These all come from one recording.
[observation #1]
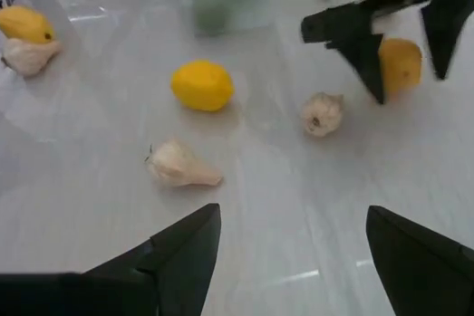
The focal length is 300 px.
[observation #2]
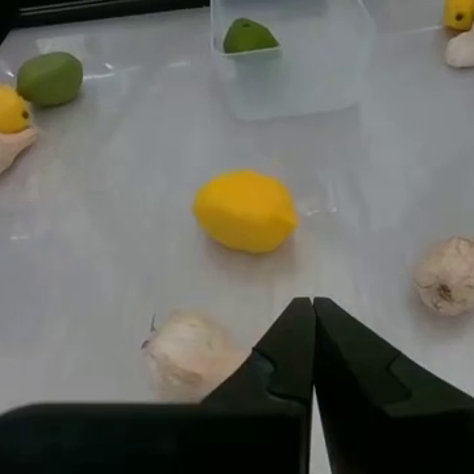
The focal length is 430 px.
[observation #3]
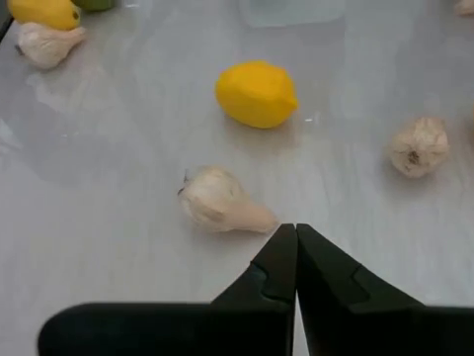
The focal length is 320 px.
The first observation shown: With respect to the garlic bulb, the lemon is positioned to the right in the frame.
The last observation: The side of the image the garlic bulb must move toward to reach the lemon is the right.
